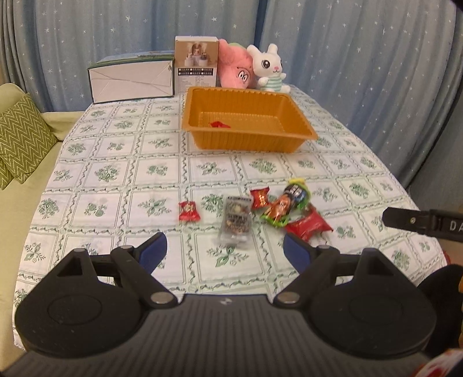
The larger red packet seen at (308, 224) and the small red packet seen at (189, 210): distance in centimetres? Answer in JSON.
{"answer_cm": 17.1}
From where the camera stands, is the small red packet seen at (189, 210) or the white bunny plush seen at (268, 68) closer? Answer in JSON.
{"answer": "small red packet"}
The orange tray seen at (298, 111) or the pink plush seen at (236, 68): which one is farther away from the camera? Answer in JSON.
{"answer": "pink plush"}
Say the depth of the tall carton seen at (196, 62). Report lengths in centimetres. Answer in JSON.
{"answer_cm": 57.4}
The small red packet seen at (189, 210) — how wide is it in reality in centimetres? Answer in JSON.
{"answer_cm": 2.6}
